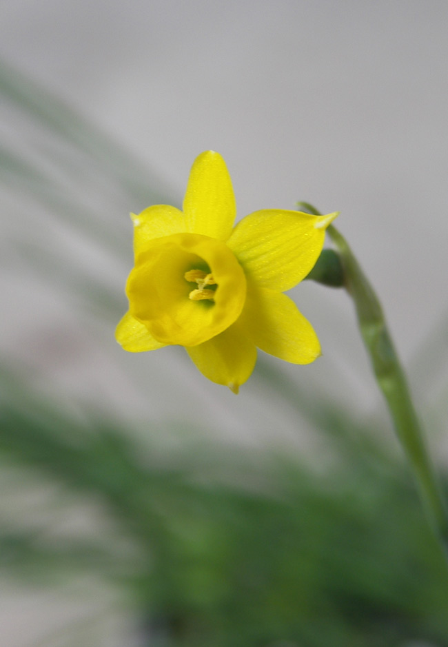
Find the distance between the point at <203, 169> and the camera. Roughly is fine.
about 10 cm
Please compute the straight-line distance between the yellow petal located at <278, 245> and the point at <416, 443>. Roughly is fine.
about 3 cm
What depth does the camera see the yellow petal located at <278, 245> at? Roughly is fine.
about 10 cm
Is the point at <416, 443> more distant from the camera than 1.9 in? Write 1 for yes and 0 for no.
1
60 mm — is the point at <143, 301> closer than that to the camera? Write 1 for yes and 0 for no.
0
